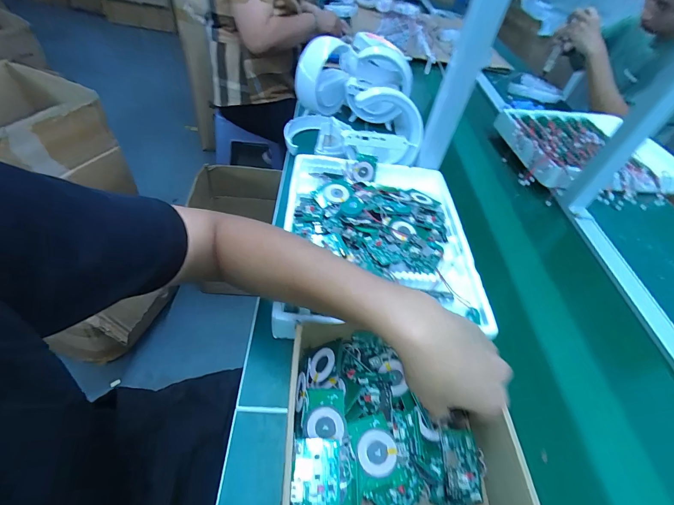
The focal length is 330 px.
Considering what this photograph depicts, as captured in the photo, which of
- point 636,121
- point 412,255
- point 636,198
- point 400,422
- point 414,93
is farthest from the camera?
point 414,93

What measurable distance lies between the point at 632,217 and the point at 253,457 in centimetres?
86.2

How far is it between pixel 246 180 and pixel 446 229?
0.917 m

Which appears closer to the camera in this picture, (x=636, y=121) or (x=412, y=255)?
(x=412, y=255)

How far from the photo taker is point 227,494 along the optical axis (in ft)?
1.003

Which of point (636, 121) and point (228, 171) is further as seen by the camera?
point (228, 171)

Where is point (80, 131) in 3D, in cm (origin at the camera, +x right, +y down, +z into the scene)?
(-85.4, -40.6, 108.6)

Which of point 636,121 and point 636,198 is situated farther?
point 636,198

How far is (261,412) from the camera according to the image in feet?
1.156

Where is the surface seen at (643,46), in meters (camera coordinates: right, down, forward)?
(1.056, -0.712, 1.119)

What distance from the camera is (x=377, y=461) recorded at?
31.2 cm

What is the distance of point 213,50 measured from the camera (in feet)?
3.985

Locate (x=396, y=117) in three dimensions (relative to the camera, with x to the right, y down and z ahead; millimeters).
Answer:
(140, -322, 773)

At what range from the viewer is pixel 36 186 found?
8.70 inches

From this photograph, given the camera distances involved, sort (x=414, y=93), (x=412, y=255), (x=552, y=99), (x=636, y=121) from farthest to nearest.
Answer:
(x=414, y=93), (x=552, y=99), (x=636, y=121), (x=412, y=255)

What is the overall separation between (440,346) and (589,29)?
1282 mm

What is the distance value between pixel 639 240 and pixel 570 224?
120 mm

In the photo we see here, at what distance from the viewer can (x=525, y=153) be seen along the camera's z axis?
29.98 inches

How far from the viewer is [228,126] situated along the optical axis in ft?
4.283

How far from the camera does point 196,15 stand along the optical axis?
1.591 m

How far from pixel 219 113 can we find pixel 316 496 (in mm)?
1309

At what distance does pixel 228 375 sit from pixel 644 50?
64.51 inches

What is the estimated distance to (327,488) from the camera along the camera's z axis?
0.285m
